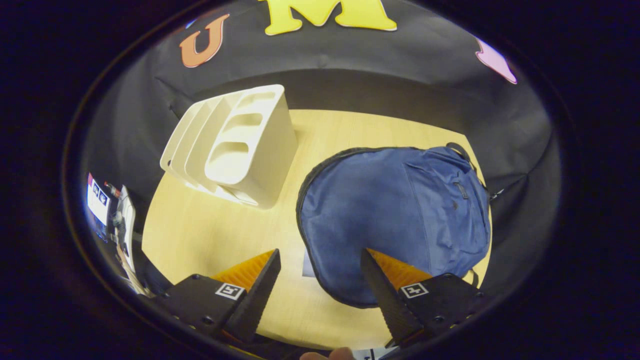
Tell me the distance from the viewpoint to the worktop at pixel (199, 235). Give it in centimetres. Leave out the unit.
37.5
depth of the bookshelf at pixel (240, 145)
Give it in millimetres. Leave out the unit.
278
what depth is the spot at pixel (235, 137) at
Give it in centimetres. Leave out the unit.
26.7
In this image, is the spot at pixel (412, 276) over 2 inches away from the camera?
Yes
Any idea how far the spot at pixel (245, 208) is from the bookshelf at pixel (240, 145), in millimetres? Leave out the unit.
187
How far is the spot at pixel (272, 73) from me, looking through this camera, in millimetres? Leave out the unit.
363
